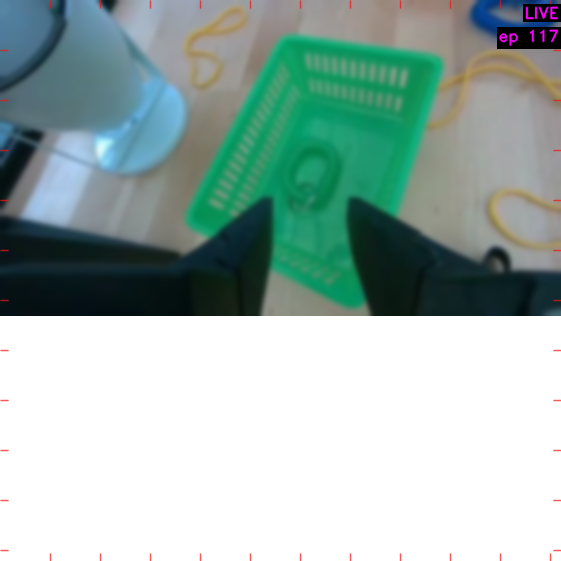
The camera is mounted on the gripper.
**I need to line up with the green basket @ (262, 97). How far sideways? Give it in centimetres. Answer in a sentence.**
Relative to the jaws, the side-to-side position of the green basket @ (262, 97) is 2.5cm to the left.

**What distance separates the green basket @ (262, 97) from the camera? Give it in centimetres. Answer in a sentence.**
The distance from the camera to the green basket @ (262, 97) comes out to 20.2cm.

